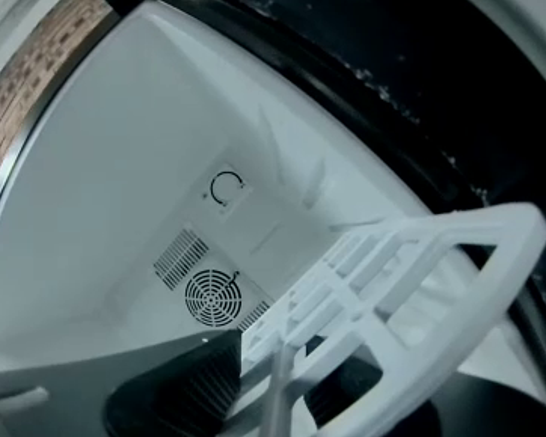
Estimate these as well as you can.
Can you tell how far the spot at (297, 109) is from the camera? Answer: Roughly 0.090 m from the viewpoint.
Depth-wise, the spot at (297, 157) or the spot at (112, 161): which comes first? Answer: The spot at (297, 157) is closer to the camera.
Which is nearer in depth, the spot at (79, 157) or the spot at (100, 308)? Answer: The spot at (79, 157) is closer to the camera.
From the camera, how far is the spot at (237, 89)? Answer: Estimated at 0.114 m.
How far away from the viewer does the spot at (157, 51) sit? Answer: 0.127 m, roughly.
Taking depth into account, what's the distance between the spot at (100, 308) and the spot at (297, 109)? Answer: Best guess: 0.408 m.
